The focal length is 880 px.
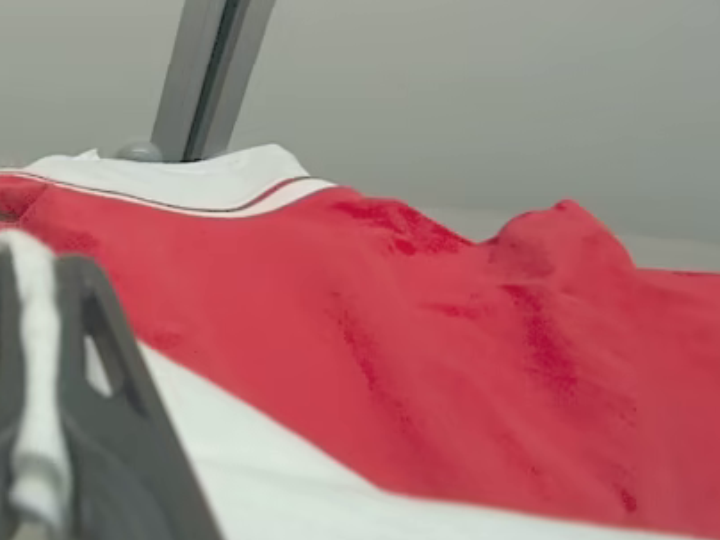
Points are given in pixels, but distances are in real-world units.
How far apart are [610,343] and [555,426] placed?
0.055m

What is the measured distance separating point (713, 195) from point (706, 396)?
559 mm

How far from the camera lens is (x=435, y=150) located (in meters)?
0.774

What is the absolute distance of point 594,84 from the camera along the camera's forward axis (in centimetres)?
77.7

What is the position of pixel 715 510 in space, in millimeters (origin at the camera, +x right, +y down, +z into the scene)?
(100, 70, 305)

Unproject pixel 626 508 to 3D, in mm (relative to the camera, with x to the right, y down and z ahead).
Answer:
(72, 67, 288)

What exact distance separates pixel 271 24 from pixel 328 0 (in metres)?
0.044

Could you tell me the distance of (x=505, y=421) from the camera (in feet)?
0.967

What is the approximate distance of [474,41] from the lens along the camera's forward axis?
72.6 cm

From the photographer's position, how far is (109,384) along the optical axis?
84mm

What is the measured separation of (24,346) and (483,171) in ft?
2.422

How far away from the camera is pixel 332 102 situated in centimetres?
72.1

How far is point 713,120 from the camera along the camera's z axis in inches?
32.61

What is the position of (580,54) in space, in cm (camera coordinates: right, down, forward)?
(16.4, -17.0, 75.8)

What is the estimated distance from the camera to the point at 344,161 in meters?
0.756

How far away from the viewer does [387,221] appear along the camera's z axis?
0.383 metres
